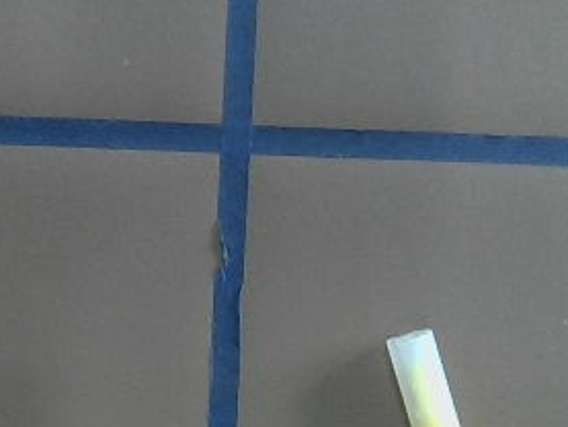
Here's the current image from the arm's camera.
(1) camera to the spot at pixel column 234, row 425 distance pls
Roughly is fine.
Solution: It's about 326 millimeters away.
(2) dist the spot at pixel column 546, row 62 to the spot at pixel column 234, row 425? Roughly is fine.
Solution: Somewhere around 165 millimeters.
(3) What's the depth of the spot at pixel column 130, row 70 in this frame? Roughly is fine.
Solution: 326 millimeters or so.
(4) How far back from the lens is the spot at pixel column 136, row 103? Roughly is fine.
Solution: 325 millimeters.
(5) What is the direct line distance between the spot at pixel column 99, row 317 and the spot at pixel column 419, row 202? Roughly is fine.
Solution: 117 millimeters or so.
